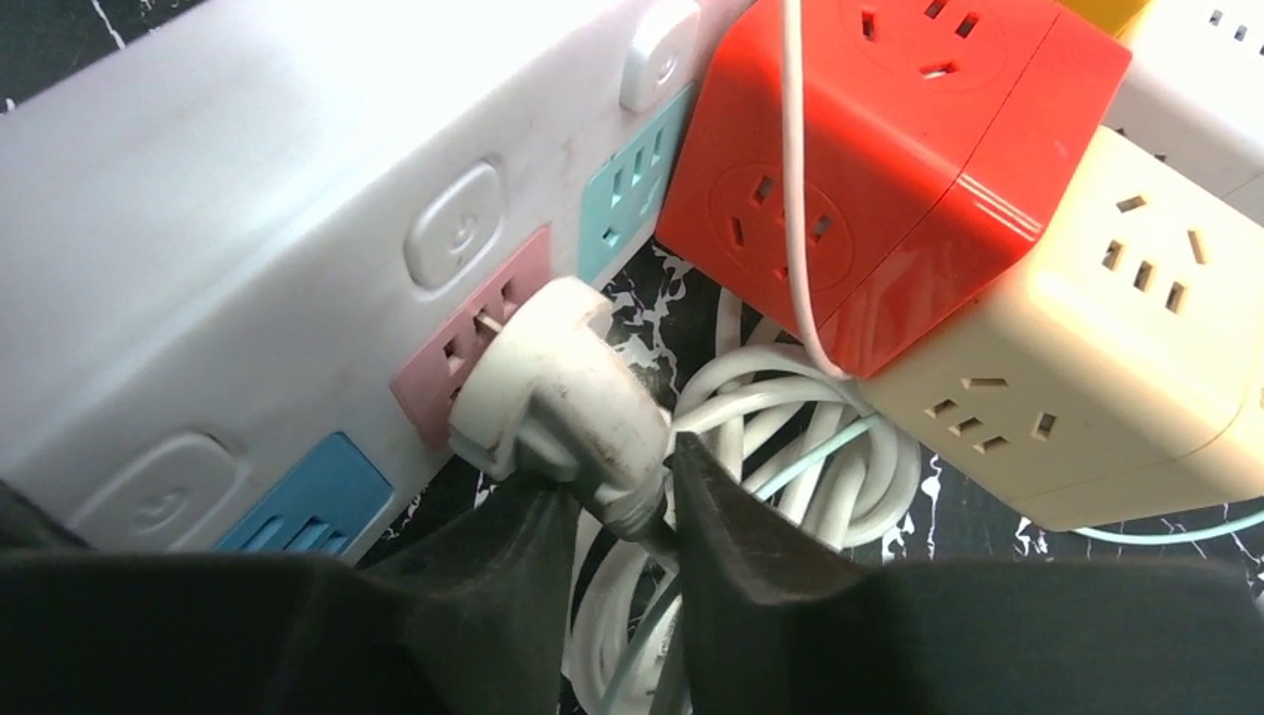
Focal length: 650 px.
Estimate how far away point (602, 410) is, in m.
0.11
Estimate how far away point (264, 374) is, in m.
0.08
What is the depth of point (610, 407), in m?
0.11
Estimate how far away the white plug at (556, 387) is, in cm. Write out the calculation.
Real span ≈ 3.5 cm
Edges: (485, 354), (667, 440)
Span in the image = √((667 − 485)² + (440 − 354)²) = 201 px
Distance = focal length × real span ÷ span in the image = 650 × 3.5 ÷ 201 = 11.3 cm
